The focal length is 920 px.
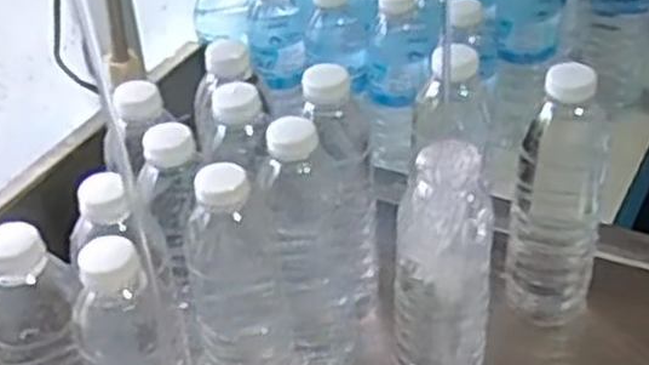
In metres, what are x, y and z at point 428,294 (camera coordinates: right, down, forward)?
(0.066, 0.071, 0.590)

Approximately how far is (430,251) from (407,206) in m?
0.032

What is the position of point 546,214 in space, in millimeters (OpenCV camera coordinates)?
(162, 23, 678)

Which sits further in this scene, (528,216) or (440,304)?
(528,216)

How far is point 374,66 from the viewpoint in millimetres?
837

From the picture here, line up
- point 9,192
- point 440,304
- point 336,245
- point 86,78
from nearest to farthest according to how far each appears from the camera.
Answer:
point 440,304 < point 336,245 < point 9,192 < point 86,78

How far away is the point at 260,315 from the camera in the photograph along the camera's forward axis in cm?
60.5

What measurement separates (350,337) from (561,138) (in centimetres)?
21.7

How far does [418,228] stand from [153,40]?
42.0cm

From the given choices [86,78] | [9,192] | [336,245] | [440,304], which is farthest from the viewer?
[86,78]

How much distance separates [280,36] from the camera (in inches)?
36.84

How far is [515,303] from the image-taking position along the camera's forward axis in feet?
2.384

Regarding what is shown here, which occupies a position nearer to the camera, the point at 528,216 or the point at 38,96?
the point at 528,216

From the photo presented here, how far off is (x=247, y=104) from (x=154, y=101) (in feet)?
0.212

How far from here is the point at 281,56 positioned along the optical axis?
2.867 feet

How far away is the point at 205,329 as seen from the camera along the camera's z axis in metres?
0.590

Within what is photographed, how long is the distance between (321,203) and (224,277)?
0.089 meters

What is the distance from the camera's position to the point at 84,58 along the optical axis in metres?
0.842

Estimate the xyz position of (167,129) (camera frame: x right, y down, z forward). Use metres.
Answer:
(-0.101, -0.034, 0.588)

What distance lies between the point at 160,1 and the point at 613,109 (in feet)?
1.569

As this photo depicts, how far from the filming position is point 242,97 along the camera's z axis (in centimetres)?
61.3

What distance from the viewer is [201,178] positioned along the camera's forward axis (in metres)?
0.542

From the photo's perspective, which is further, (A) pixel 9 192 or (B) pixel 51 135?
(B) pixel 51 135
